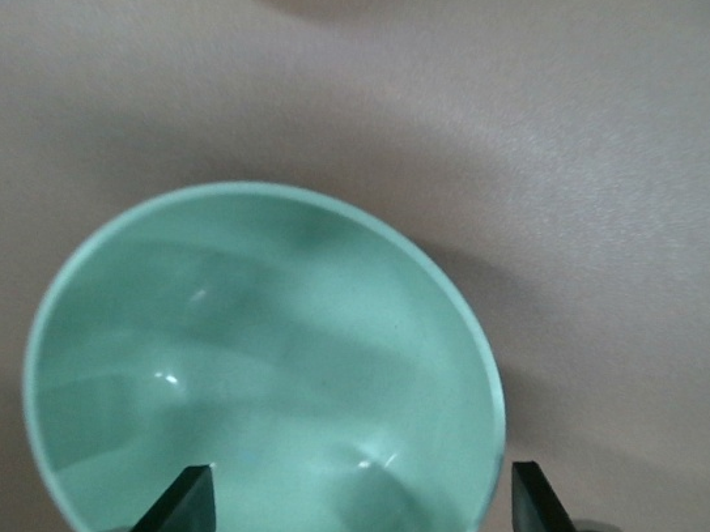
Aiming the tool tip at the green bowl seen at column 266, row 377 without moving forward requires 4 cm to the left and 2 cm up.
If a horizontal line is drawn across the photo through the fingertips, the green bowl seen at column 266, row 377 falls above it.
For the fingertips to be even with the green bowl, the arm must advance 3 cm.
